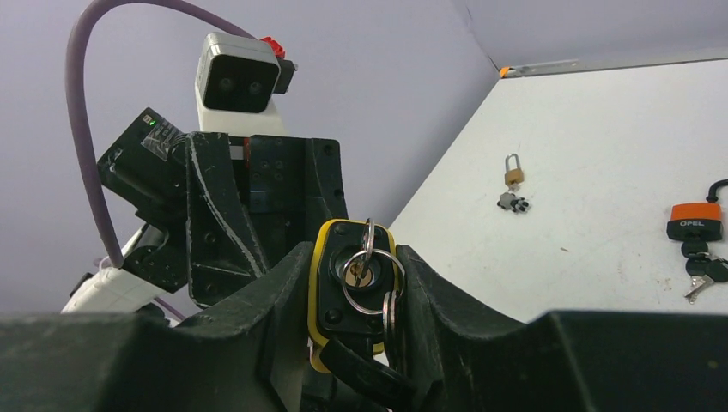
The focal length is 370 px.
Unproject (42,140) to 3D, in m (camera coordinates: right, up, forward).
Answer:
(-0.507, 0.104, 0.585)

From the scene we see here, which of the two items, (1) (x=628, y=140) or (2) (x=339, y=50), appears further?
(2) (x=339, y=50)

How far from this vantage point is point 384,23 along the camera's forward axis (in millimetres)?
788

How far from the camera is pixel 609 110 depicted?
61.4 cm

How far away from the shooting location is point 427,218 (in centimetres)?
78.0

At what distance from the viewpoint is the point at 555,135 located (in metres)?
0.666

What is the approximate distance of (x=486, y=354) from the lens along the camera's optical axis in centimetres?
4.6

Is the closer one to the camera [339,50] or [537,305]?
[537,305]

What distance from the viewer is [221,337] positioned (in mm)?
49

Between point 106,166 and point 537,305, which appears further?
point 537,305

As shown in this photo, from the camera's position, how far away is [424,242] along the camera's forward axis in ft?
2.443

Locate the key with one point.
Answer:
[359,273]

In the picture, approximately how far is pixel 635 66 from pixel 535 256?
0.392m

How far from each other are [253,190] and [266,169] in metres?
0.016

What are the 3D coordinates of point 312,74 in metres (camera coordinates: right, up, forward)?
(-0.099, 0.263, 0.747)

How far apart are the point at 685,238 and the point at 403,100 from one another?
1.903ft

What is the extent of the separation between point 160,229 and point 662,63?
2.502 ft

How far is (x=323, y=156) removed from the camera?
245mm
